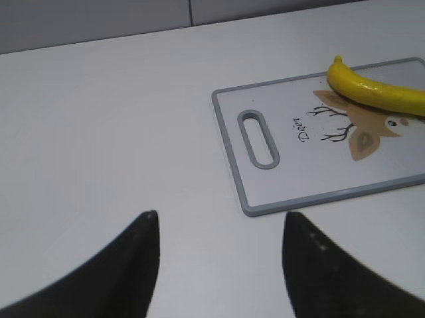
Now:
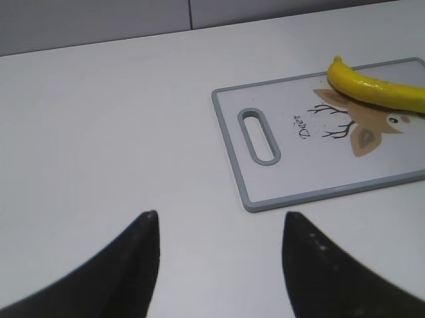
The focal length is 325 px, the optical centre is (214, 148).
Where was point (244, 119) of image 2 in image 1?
[243, 121]
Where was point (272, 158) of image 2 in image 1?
[271, 161]
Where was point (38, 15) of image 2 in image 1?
[36, 13]
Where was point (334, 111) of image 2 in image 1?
[333, 113]
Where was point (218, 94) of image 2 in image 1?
[218, 95]
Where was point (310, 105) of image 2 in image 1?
[310, 106]
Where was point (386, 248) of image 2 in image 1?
[383, 253]
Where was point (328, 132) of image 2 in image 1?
[327, 135]
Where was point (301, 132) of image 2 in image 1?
[300, 135]
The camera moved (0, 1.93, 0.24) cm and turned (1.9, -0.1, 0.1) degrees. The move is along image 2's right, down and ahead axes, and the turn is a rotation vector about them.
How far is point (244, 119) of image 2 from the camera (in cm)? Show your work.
Match in image 1: (243, 121)
Lens distortion: small
Without the rotation = (243, 121) rotated by (-1.9, 0.1, -0.1) degrees = (243, 132)
Shift in y = 132 − 119 = 13 px
Pixels from centre = 132 − 148 = -16 px
Depth = (focal length × move down − pixels from centre × move ahead) ÷ shift = (325 × 1.93 − (-16) × 0.24) ÷ 13 = (627.25 − (-3.84)) ÷ 13 = 631.09 ÷ 13 = 48.5 cm
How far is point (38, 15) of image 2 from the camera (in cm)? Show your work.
Match in image 1: (36, 13)
Lens distortion: small
Without the rotation = (36, 13) rotated by (-1.9, 0.1, -0.1) degrees = (39, 26)
Shift in y = 26 − 15 = 11 px
Pixels from centre = 26 − 148 = -122 px
Depth = (focal length × move down − pixels from centre × move ahead) ÷ shift = (325 × 1.93 − (-122) × 0.24) ÷ 11 = (627.25 − (-29.28)) ÷ 11 = 656.53 ÷ 11 = 59.7 cm
